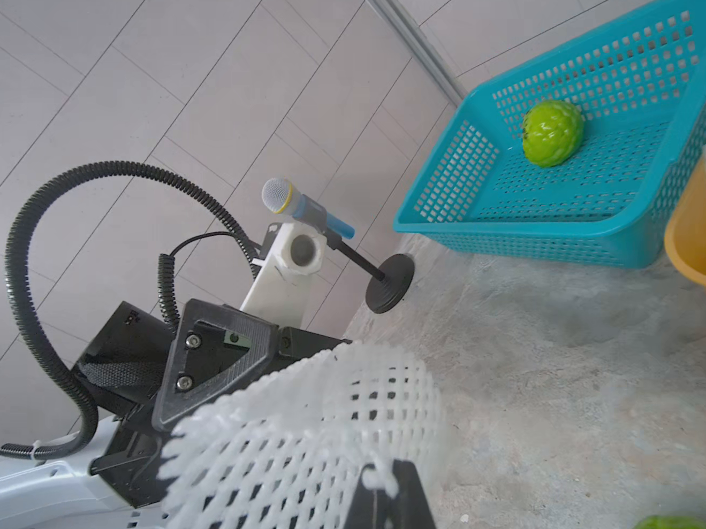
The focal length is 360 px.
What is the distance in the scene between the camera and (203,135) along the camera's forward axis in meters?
0.67

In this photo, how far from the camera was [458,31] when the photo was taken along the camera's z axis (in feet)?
2.19

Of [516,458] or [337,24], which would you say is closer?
[516,458]

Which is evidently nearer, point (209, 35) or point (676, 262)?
point (676, 262)

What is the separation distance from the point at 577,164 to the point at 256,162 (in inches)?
21.11

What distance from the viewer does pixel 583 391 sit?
0.993ft

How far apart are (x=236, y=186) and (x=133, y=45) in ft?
0.80

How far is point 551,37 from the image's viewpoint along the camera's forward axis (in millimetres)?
556

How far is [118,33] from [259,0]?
0.747 ft

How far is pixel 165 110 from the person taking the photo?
642mm

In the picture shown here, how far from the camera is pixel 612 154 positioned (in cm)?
41.0

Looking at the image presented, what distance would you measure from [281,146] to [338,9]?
26.6 centimetres

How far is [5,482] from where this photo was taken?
1.005ft

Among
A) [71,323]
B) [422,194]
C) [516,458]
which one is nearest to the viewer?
[516,458]

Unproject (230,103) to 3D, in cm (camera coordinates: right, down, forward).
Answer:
(-21.3, -26.5, 67.0)

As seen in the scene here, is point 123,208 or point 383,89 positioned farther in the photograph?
point 383,89

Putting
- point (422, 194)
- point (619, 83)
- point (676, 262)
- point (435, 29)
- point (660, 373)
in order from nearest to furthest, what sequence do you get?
1. point (676, 262)
2. point (660, 373)
3. point (619, 83)
4. point (422, 194)
5. point (435, 29)

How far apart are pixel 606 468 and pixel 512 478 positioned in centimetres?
8.3

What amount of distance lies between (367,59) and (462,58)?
0.623 ft

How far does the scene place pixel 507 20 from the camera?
0.58m

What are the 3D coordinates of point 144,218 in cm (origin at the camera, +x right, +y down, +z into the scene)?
(-34.9, -7.2, 65.4)

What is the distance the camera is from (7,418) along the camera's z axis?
0.63 meters

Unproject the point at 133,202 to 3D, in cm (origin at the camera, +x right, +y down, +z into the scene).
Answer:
(-36.3, -9.6, 64.5)
